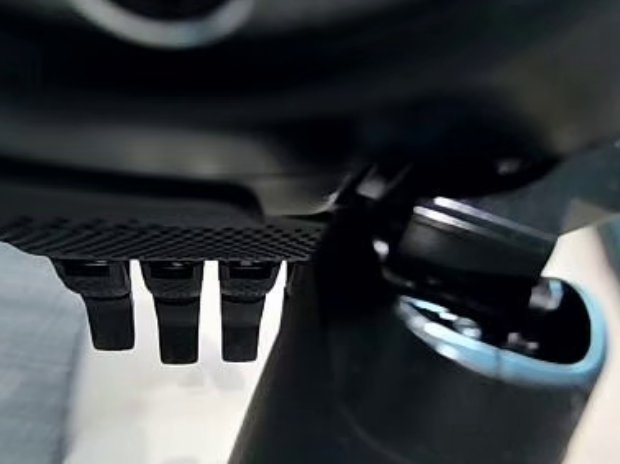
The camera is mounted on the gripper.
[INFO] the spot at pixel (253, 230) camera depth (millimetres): 75
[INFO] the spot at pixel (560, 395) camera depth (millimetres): 65
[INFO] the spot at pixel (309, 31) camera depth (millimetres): 52
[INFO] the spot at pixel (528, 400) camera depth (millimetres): 64
